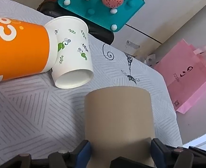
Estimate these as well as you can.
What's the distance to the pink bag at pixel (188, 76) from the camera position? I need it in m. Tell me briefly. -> Depth: 0.799 m.
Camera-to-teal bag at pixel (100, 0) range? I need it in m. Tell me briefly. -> It's roughly 0.638 m from the lens.
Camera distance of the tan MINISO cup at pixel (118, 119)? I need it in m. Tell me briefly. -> I'd say 0.152 m.
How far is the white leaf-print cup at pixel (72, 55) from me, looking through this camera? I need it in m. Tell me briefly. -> The depth is 0.213 m.
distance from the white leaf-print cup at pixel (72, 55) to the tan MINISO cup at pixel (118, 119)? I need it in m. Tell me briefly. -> About 0.103 m apart.
